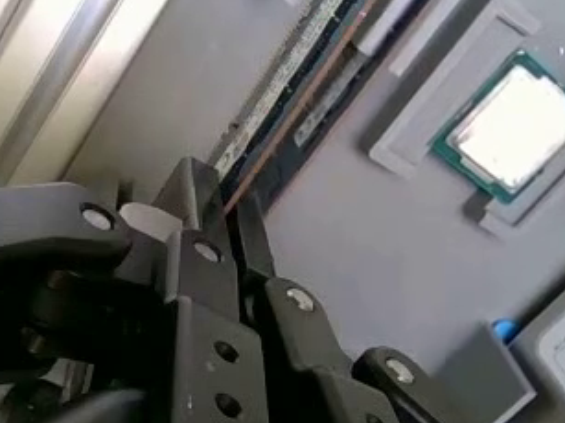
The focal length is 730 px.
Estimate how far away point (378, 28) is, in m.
0.19
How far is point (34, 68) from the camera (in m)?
0.22
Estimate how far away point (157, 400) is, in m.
0.08
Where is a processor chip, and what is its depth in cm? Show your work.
Position in the image: (521, 116)
Opposite edges: (468, 174), (559, 83)
Apparent span = sqrt((559 - 468)**2 + (174 - 83)**2) = 129 px
Physical span ~ 3.6 cm
Depth = focal length * physical span / apparent span = 730 * 3.6 / 129 = 20.4 cm
